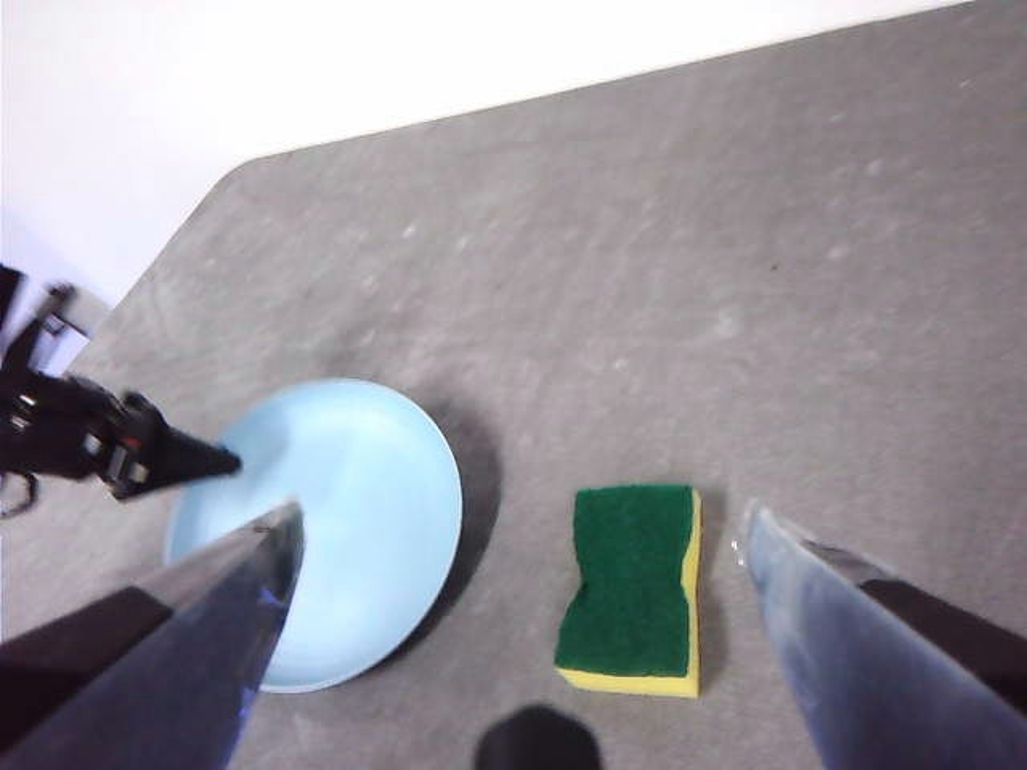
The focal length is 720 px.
Query: What would a ruler say the sponge seen at (x=631, y=586) is, lengthwise? Round it.
Result: 10cm
Query: What would you say the width of the sponge seen at (x=631, y=586) is? Round it.
Result: 6cm
Query: From the sponge seen at (x=631, y=586), how far is the plate seen at (x=329, y=530)? Round it.
Result: 24cm
Query: What's the z-distance of the sponge seen at (x=631, y=586) from the camera? Round it.
Result: 36cm
Query: I want to know how far the plate seen at (x=329, y=530) is from the camera. Round it.
Result: 51cm
